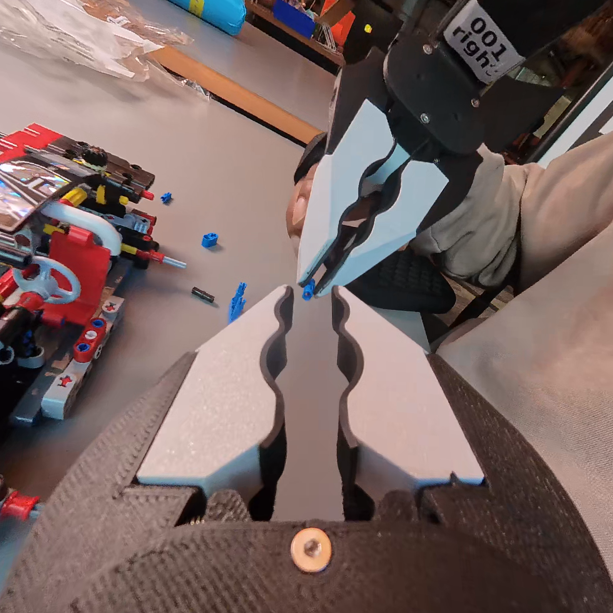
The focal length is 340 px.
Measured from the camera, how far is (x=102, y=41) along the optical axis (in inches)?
15.44

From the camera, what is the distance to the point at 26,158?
16.2 centimetres

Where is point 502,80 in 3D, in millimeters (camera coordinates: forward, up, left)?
(1184, 773, -681)

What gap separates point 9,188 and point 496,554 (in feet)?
0.632

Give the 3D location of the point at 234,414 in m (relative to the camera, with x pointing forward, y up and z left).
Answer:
(0.076, -0.025, 0.016)

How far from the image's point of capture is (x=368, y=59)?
18.3cm

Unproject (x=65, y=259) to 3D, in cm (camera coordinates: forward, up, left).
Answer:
(16.3, 2.1, 11.4)

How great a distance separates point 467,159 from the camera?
19.9cm

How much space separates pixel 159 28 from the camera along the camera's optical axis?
53.1 centimetres

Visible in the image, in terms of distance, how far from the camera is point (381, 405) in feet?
0.255

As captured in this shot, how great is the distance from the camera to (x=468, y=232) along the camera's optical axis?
0.329 meters

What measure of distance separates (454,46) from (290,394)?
221mm

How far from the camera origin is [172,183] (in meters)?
0.338

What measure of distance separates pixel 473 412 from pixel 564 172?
35.9 cm

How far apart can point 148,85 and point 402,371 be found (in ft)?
1.916

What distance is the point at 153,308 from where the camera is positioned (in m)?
0.217
